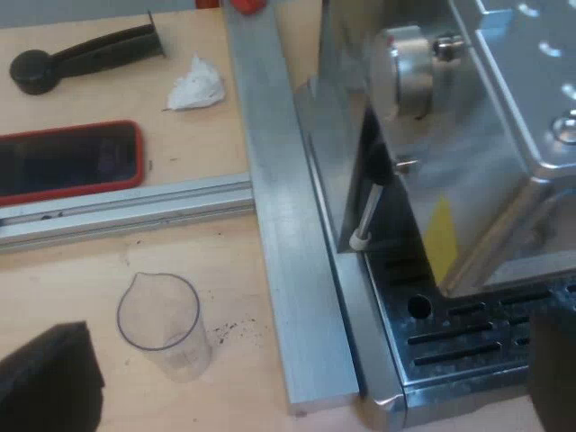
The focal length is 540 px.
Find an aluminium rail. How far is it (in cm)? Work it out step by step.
Position in the image: (284, 234)
Opposite edges: (255, 208), (314, 198)
Size in pixels = √((314 − 255)² + (208 − 198)²) = 60 px
True size ≈ 5.1 cm
Depth = focal length × true size ÷ size in pixels = 540 × 5.1 ÷ 60 = 45.9 cm
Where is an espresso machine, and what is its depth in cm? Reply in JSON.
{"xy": [469, 171], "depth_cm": 19.0}
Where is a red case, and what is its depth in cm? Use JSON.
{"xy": [67, 161], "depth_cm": 52.3}
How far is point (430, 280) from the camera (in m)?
0.426
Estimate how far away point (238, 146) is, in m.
0.556
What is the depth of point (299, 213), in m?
0.459
